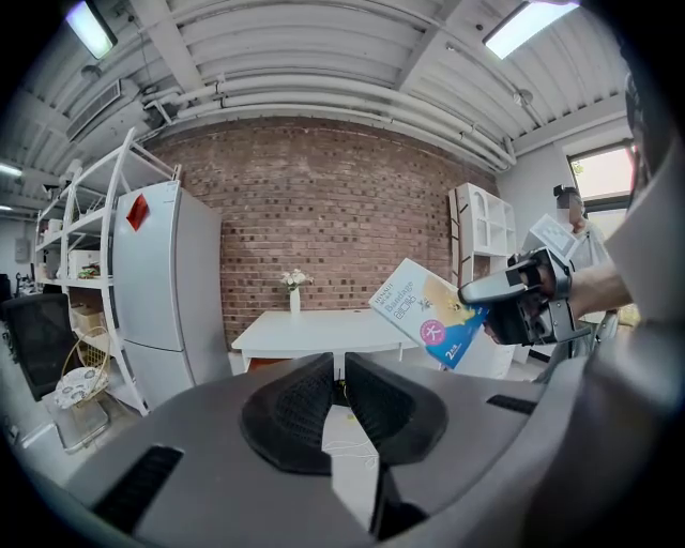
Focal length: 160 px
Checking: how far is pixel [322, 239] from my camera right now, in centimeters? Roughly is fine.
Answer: The camera is 122 cm from pixel [322, 239].
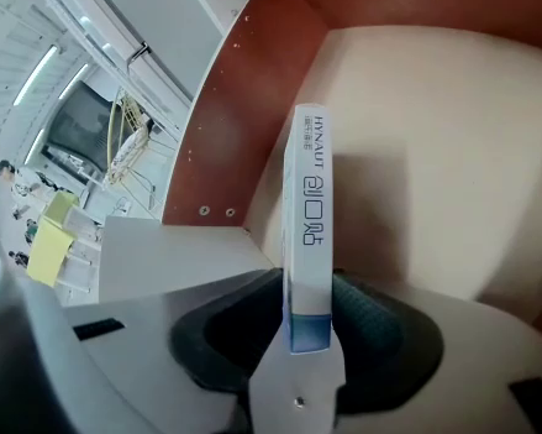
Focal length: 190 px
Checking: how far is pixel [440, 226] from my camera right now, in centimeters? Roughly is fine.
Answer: The camera is 9 cm from pixel [440, 226].
